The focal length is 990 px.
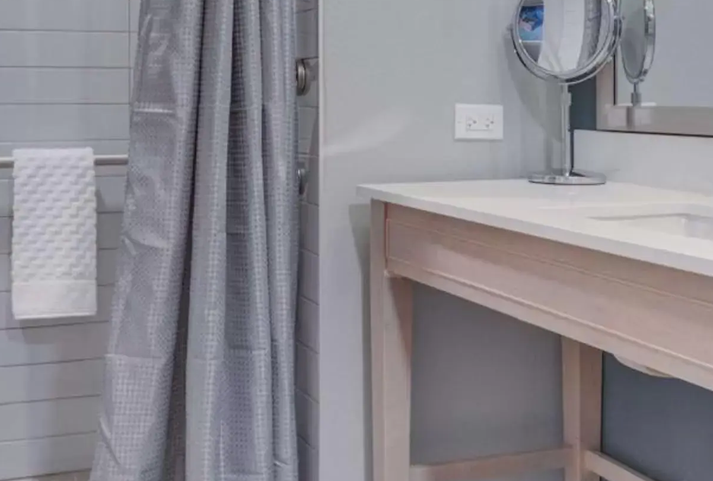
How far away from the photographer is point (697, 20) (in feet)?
6.19

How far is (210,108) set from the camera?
1.84 m

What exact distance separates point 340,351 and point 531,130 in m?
0.63

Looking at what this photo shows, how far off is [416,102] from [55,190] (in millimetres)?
998

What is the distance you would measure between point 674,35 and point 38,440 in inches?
74.8

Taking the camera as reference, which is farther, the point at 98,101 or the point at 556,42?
the point at 98,101

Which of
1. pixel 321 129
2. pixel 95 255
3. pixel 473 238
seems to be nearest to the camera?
pixel 473 238

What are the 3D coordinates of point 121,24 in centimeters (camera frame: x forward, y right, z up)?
(264, -65, 60)

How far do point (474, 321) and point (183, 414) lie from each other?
0.63 meters

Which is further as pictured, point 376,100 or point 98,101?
point 98,101

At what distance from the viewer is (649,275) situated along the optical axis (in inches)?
52.2

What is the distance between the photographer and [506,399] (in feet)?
7.18

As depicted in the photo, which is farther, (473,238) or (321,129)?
(321,129)

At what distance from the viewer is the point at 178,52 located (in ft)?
5.99

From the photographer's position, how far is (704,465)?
193 centimetres

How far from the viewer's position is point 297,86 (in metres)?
2.03

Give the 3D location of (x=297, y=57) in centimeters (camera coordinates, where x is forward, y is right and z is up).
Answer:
(202, -12, 38)

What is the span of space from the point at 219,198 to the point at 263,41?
1.03ft

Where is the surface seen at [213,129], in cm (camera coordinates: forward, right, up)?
(184, -27, 21)

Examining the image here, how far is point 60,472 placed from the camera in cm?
273

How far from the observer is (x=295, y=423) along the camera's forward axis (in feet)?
6.77

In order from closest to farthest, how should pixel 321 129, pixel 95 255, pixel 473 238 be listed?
pixel 473 238, pixel 321 129, pixel 95 255

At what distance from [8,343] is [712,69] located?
1.86 metres
